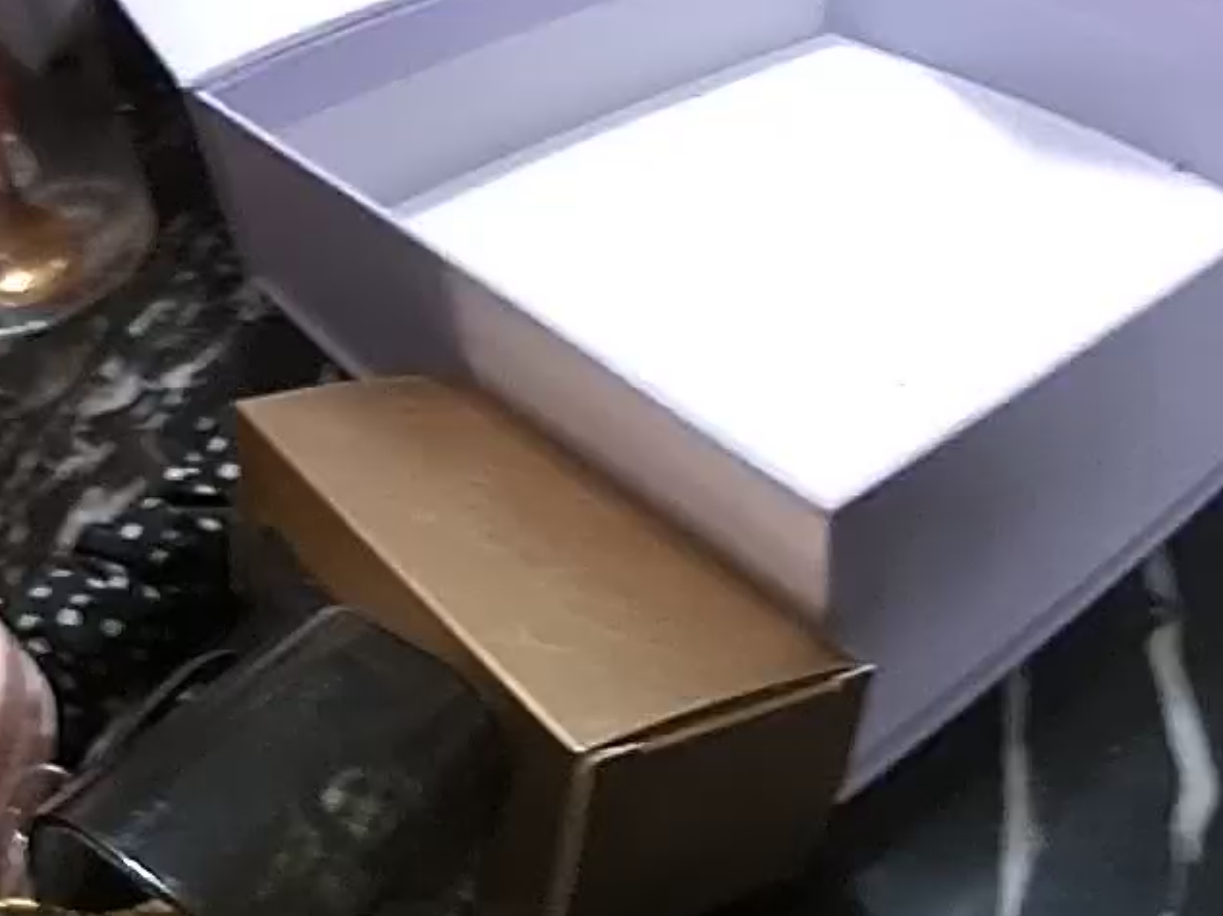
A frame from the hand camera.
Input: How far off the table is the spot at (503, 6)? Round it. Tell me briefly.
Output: It's 2 in up.
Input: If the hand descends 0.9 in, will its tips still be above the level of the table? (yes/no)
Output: yes
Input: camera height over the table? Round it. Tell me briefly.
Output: It's 6 in up.
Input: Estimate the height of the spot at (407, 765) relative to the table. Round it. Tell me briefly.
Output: Its height is 2 in.
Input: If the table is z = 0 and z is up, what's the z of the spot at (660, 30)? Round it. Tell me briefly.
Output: Its height is 1 in.
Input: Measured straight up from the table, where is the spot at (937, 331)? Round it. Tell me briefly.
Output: It's 0 in up.
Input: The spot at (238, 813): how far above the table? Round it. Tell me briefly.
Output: Its height is 3 in.
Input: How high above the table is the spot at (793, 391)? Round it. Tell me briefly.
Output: Its height is 0 in.
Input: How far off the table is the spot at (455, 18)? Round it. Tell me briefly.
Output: Its height is 2 in.
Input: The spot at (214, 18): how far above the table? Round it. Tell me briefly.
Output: Its height is 3 in.
